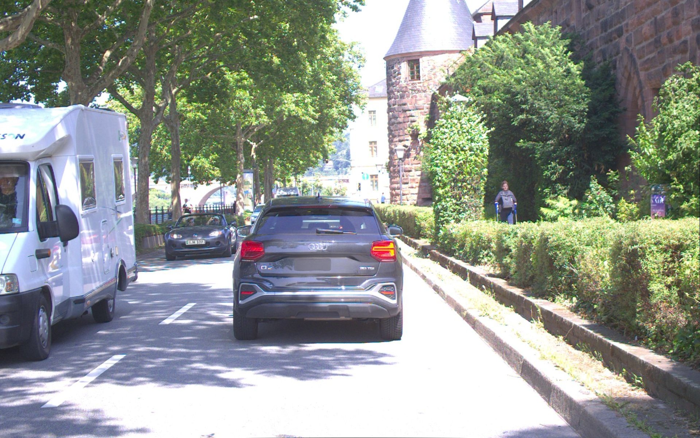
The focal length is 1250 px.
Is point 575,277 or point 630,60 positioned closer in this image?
point 575,277

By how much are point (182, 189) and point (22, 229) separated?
5267 cm

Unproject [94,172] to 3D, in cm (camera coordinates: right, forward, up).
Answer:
(-275, 1357, 46)

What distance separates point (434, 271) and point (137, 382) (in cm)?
1312

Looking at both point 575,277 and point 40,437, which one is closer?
point 40,437

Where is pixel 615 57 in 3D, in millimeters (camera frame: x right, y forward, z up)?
(8151, 38049, 4756)

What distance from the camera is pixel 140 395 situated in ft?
31.7

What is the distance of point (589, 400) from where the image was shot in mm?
8413

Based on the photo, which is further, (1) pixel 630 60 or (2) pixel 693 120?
(1) pixel 630 60

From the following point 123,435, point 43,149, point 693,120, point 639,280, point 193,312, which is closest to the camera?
point 123,435

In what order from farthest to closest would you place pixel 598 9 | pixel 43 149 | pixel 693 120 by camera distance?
pixel 598 9
pixel 693 120
pixel 43 149

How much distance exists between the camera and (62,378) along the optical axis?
1069 centimetres

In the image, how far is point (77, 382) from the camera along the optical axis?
10402 millimetres

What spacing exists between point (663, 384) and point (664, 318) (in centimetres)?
108

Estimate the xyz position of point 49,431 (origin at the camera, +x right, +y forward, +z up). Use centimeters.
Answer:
(-196, 822, -142)

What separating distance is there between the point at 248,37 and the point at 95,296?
169 feet

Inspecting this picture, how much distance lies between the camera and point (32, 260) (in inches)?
465

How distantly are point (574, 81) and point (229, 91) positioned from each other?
3914cm

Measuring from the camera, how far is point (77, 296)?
1286 centimetres

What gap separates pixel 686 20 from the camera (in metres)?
30.4

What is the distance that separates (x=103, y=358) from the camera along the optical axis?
11881 millimetres

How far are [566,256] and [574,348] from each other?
229 centimetres

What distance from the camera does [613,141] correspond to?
35685 mm
